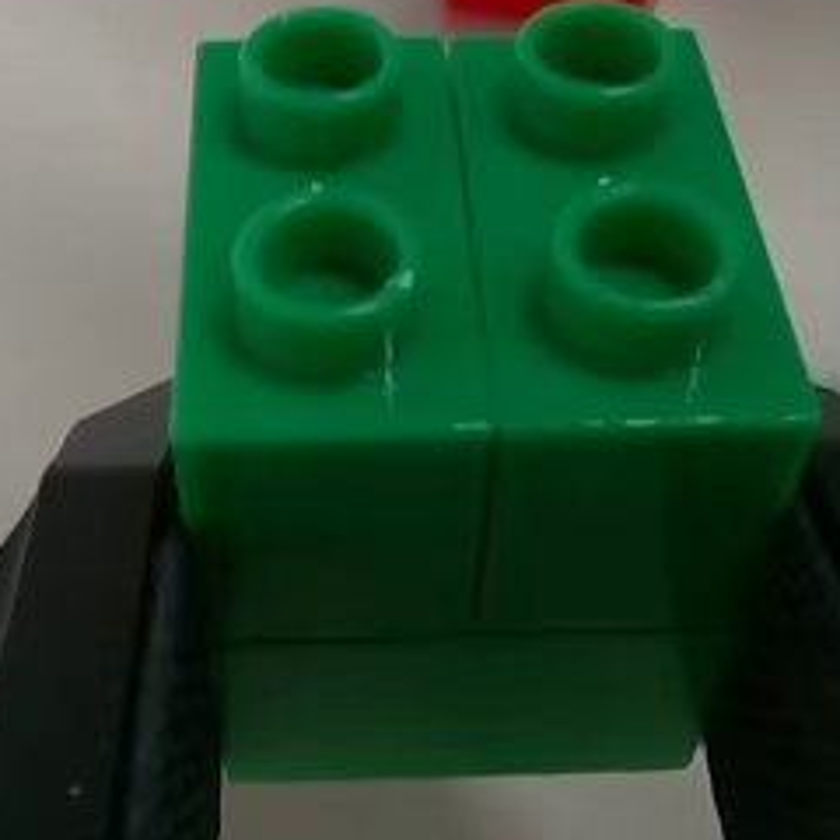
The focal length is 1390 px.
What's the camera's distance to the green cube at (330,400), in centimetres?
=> 7.1 cm from the camera.
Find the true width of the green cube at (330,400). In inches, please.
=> 0.6 in wide.
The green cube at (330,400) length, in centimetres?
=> That's around 3.9 cm.
